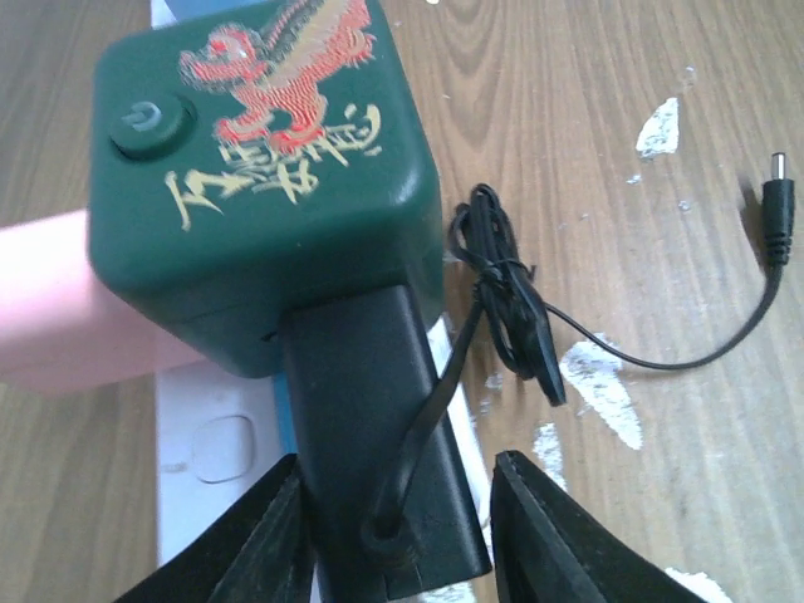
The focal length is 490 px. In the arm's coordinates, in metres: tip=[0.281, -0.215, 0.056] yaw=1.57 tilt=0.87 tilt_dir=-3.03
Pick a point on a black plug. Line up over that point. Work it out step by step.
Black plug: pixel (780, 189)
Going straight down, the gripper lands at: (404, 483)
Error right in the image: about 0.112 m
Error up in the image: about 0.086 m
Image right, in the arm's axes = (cos(yaw), sin(yaw)) = (cos(1.57), sin(1.57)) = (0.001, 1.000)
Image up, in the arm's axes = (-sin(yaw), cos(yaw)) = (-1.000, 0.001)
Move = error right * image right + error up * image up = 0.112 * (0.001, 1.000) + 0.086 * (-1.000, 0.001) = (-0.086, 0.112) m
Target = tip + move = (0.281, -0.215) + (-0.086, 0.112) = (0.195, -0.103) m
Distance to move = sqrt((-0.086)^2 + 0.112^2) = 0.141 m
Lined up before moving (within 0.02 m)? 0.141 >= 0.02, so no
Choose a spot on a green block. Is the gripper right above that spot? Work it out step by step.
Green block: pixel (264, 181)
Going straight down, the gripper lands at: (404, 483)
Error right in the image: about -0.015 m
Error up in the image: about 0.041 m
Image right, in the arm's axes = (cos(yaw), sin(yaw)) = (cos(1.57), sin(1.57)) = (0.001, 1.000)
Image up, in the arm's axes = (-sin(yaw), cos(yaw)) = (-1.000, 0.001)
Move = error right * image right + error up * image up = -0.015 * (0.001, 1.000) + 0.041 * (-1.000, 0.001) = (-0.041, -0.015) m
Target = tip + move = (0.281, -0.215) + (-0.041, -0.015) = (0.240, -0.230) m
Distance to move = sqrt((-0.041)^2 + (-0.015)^2) = 0.044 m
Lined up (within 0.02 m)? 0.044 >= 0.02, so no
